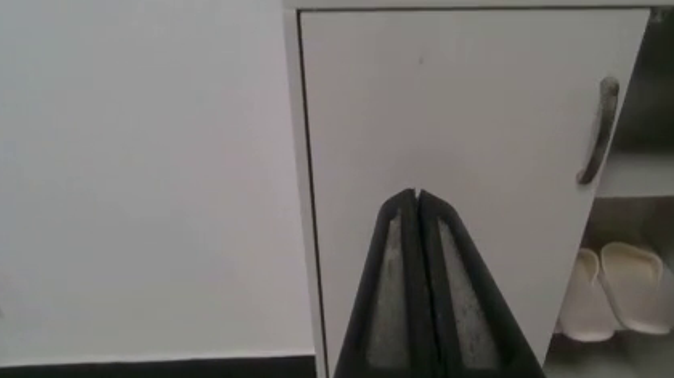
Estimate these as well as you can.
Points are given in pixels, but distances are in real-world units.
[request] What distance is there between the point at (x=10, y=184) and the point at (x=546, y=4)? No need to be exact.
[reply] Around 66 cm, point to point.
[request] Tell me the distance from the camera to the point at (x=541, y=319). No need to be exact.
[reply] 48 cm or so.
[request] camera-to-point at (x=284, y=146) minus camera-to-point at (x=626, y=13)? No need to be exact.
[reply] Approximately 33 cm.
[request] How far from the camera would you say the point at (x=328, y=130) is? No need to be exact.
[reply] I'd estimate 36 cm.
